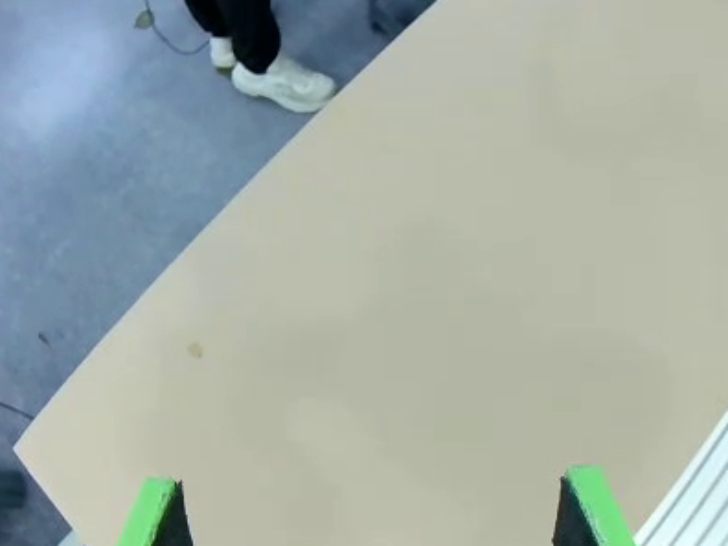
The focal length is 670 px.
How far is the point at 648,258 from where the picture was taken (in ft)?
2.330

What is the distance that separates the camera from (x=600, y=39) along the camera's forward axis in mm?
815

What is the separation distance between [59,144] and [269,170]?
4.958 feet

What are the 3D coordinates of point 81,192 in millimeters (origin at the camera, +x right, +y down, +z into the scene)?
(-869, -256, 1925)

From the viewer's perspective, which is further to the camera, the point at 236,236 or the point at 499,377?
the point at 236,236

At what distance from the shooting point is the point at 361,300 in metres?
0.739

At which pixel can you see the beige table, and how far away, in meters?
[486, 260], 0.735 meters

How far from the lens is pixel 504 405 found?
26.75 inches

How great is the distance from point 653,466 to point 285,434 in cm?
39.5

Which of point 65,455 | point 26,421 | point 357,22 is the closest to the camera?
point 65,455

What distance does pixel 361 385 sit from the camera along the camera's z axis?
708mm

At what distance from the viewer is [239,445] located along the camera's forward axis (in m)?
0.703

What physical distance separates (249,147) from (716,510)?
1540mm

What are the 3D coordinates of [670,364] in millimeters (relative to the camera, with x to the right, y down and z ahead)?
(332, 97, 668)

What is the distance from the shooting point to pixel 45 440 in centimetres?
73.5

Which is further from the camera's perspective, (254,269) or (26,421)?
(26,421)

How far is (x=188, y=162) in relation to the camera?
189.8 cm

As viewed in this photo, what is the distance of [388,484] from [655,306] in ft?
1.152
